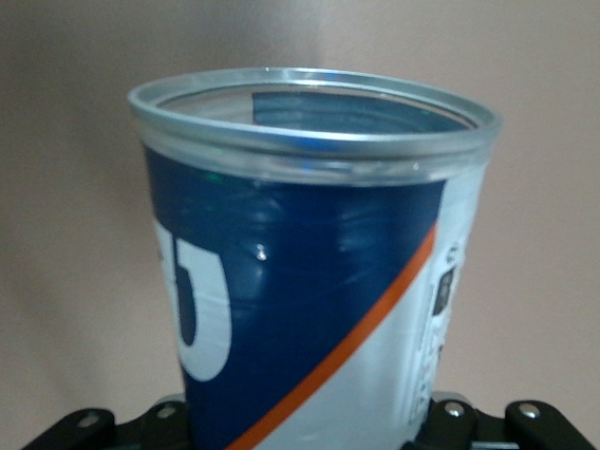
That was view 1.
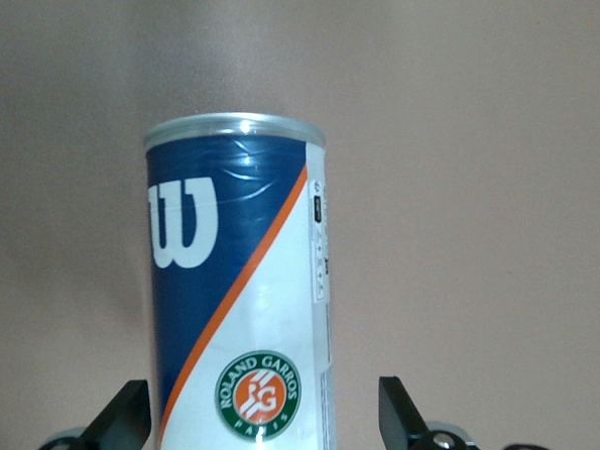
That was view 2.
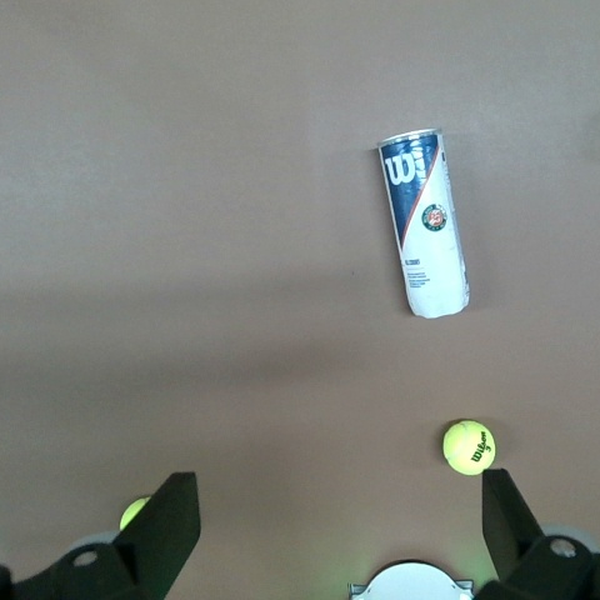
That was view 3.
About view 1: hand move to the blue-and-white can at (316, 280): right: 0.004 meters / up: 0.052 meters / back: 0.061 meters
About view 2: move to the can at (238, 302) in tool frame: left: 0.005 meters / up: 0.047 meters / back: 0.041 meters
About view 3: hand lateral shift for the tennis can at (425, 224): right: 0.074 meters
